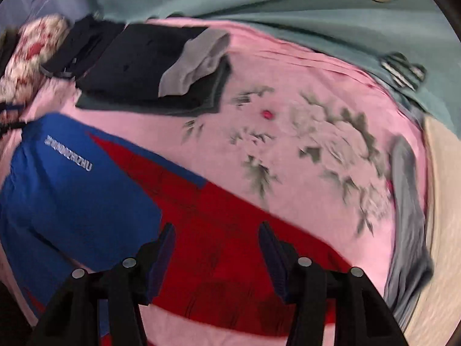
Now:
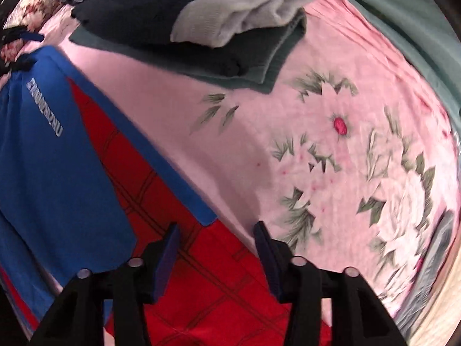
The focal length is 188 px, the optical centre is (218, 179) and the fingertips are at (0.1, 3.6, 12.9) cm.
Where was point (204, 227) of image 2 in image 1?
[202, 189]
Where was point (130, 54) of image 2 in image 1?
[128, 109]
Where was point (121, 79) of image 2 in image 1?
[128, 126]
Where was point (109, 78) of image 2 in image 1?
[118, 127]
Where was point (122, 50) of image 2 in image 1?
[122, 107]
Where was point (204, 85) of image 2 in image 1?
[181, 117]
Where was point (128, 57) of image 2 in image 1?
[128, 111]
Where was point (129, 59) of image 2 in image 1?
[128, 113]
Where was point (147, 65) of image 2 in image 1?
[142, 114]
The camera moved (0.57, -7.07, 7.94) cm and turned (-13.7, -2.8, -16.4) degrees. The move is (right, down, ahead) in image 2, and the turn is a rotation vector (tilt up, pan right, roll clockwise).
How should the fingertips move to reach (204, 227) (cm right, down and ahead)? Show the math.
Match in image 1: (202, 189)
Lens distortion: small
Without the rotation = (202, 189) rotated by (13.7, 2.8, 16.4) degrees = (215, 141)
Disparity in y = 141 - 227 = -86 px
Pixels from centre = 141 - 179 = -38 px
Depth = (focal length · move down - pixels from centre · move ahead) / disparity = (188 · (-7.07) - (-38) · 7.94) / (-86) = (-1329.16 - (-301.72)) / (-86) = -1027.44 / (-86) = 11.9 cm
Right of the camera = (x - centre x) · depth / focal length = (204 - 218) · 11.9 / 188 = -0.9 cm
Down from the camera = (y - centre y) · depth / focal length = (227 - 179) · 11.9 / 188 = 3.0 cm
Offset = (right, down, depth) - fingertips = (-0.9, 3.0, 11.9) - (0.1, 3.6, 12.9) = (-1.0, -0.6, -1.0) cm
Would the fingertips close on that exact spot? yes
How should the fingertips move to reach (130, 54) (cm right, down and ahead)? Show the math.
Match in image 1: (128, 109)
Lens distortion: too large to triangulate
Estimated depth ≈ 13.6 cm
Right of the camera ≈ -8.4 cm
Down from the camera ≈ -12.0 cm
Offset = (right, down, depth) - fingertips = (-8.4, -12.0, 13.6) - (0.1, 3.6, 12.9) = (-8.5, -15.6, 0.7) cm
Would the fingertips close on that exact spot? no
